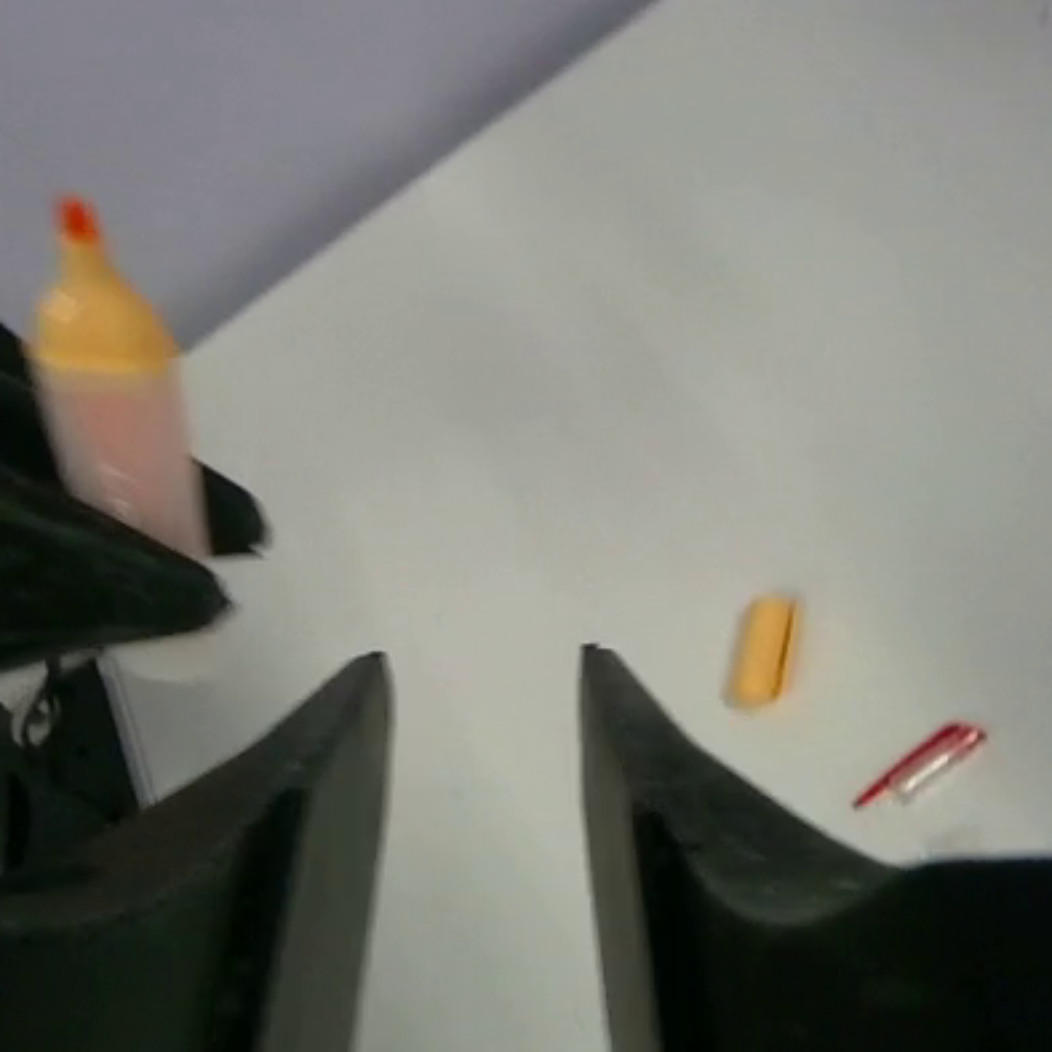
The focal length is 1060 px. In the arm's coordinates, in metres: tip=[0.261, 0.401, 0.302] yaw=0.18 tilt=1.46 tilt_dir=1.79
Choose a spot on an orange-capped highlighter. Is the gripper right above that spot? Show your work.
Orange-capped highlighter: at (102, 353)
Where the gripper would land: (791, 986)
Gap right in the image ~ -0.052 m
Gap up in the image ~ 0.052 m
Image right, in the arm's axes = (cos(yaw), sin(yaw)) = (cos(0.18), sin(0.18)) = (0.984, 0.179)
Image up, in the arm's axes = (-sin(yaw), cos(yaw)) = (-0.179, 0.984)
Move = gap right * image right + gap up * image up = -0.052 * (0.984, 0.179) + 0.052 * (-0.179, 0.984) = (-0.060, 0.042) m
Target = tip + move = (0.261, 0.401) + (-0.060, 0.042) = (0.201, 0.443) m
Length of the move = sqrt((-0.060)**2 + 0.042**2) = 0.073 m
Lined up (within 0.02 m)? 0.073 >= 0.02, so no
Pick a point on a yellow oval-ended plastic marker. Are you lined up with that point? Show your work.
Yellow oval-ended plastic marker: at (767, 647)
Where the gripper would land: (791, 986)
Gap right in the image ~ 0.012 m (as if seen from straight overhead; perspective puts the point's pixel left of the landing spot)
Gap up in the image ~ 0.115 m
Image right, in the arm's axes = (cos(yaw), sin(yaw)) = (cos(0.18), sin(0.18)) = (0.984, 0.179)
Image up, in the arm's axes = (-sin(yaw), cos(yaw)) = (-0.179, 0.984)
Move = gap right * image right + gap up * image up = 0.012 * (0.984, 0.179) + 0.115 * (-0.179, 0.984) = (-0.009, 0.115) m
Target = tip + move = (0.261, 0.401) + (-0.009, 0.115) = (0.252, 0.516) m
Length of the move = sqrt((-0.009)**2 + 0.115**2) = 0.115 m
Lined up (within 0.02 m)? 0.115 >= 0.02, so no
